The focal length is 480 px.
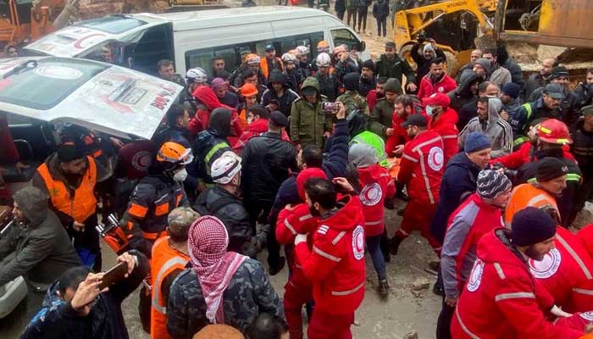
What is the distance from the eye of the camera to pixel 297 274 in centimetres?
387

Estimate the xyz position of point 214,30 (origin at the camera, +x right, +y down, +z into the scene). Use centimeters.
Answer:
(-144, -246, 841)

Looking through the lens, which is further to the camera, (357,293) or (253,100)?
(253,100)

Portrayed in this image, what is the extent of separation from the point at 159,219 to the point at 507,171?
10.6ft

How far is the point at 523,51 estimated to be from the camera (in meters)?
13.9

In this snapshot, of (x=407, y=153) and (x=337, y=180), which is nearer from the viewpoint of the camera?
(x=337, y=180)

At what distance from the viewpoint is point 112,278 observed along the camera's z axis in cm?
250

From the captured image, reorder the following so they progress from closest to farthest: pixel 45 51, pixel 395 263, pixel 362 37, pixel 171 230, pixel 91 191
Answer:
1. pixel 171 230
2. pixel 91 191
3. pixel 395 263
4. pixel 45 51
5. pixel 362 37

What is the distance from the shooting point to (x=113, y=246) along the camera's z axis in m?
3.79

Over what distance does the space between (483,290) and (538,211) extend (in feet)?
1.76

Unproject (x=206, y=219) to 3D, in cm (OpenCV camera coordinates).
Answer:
(-50, 27, 264)

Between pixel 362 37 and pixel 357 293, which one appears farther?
pixel 362 37

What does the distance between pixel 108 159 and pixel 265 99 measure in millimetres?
2895

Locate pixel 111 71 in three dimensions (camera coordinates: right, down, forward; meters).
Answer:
(-1.92, -1.01, 4.94)

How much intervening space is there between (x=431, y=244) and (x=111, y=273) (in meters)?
3.45

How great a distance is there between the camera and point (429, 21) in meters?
12.8

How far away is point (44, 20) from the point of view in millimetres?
13828

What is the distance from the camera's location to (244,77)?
26.1 ft

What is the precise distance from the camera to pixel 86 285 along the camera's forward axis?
2389 millimetres

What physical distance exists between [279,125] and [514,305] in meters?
2.98

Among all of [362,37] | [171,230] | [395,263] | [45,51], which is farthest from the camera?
[362,37]

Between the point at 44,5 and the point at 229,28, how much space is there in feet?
31.3

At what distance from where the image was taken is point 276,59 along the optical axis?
9008 mm
